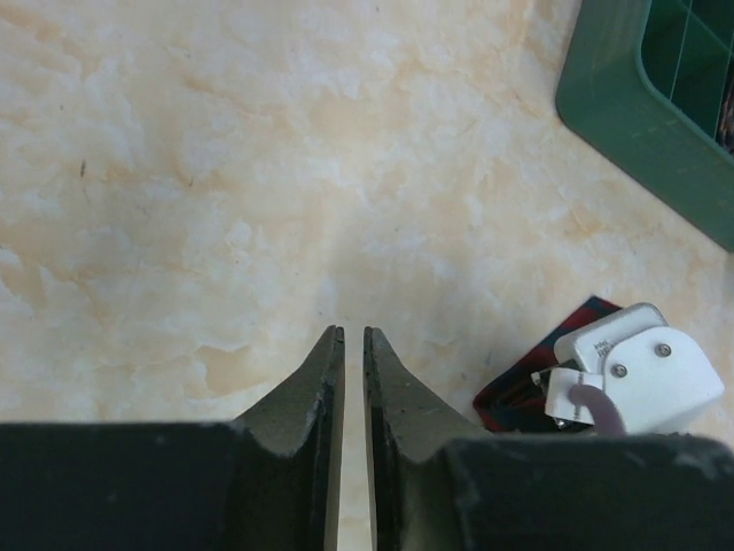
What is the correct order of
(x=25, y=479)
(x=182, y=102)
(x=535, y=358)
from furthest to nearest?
1. (x=535, y=358)
2. (x=182, y=102)
3. (x=25, y=479)

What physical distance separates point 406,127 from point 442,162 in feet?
0.121

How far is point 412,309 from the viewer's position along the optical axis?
34.3cm

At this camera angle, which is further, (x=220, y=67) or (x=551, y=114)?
(x=551, y=114)

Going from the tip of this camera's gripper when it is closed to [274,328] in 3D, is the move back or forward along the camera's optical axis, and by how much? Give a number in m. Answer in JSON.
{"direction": "forward", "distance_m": 0.149}

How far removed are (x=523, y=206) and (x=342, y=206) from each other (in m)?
0.159

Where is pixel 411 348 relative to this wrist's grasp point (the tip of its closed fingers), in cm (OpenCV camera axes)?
(3.4, 3.0, 19.0)

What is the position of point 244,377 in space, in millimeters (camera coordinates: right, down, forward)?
(-71, 59, 287)

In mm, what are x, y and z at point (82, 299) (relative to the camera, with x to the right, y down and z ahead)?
(-149, 12, 253)

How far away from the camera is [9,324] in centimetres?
23.8

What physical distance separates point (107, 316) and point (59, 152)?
0.090 m

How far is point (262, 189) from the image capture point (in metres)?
0.302

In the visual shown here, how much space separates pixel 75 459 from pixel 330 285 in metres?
0.286

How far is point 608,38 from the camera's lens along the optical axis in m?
0.386

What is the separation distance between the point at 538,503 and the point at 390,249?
1.007ft

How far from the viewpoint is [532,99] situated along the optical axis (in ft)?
1.363

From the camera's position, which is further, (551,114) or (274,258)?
(551,114)

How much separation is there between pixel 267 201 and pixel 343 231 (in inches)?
2.09

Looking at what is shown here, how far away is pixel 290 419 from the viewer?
8.1cm

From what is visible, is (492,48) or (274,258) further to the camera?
(492,48)

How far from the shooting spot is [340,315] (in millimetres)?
318

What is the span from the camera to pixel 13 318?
0.783 ft

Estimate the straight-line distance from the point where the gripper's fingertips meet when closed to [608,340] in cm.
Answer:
11.4

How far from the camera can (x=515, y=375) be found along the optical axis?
374mm

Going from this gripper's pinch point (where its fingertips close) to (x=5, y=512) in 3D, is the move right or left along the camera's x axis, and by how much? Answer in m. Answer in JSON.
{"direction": "left", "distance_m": 0.018}

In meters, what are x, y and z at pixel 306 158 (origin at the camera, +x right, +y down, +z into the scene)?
(-0.039, -0.075, 0.318)

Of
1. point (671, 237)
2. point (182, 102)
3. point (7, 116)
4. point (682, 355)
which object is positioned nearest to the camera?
point (682, 355)
